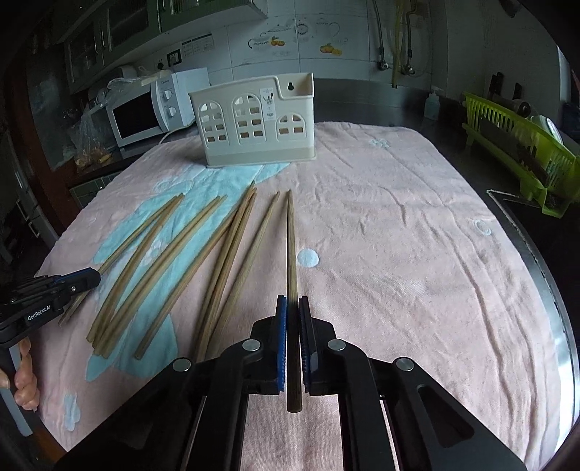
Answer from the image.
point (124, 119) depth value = 67.7 cm.
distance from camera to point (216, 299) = 16.6 cm.
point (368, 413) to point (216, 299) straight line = 14.6 cm.
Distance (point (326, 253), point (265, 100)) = 23.9 cm.
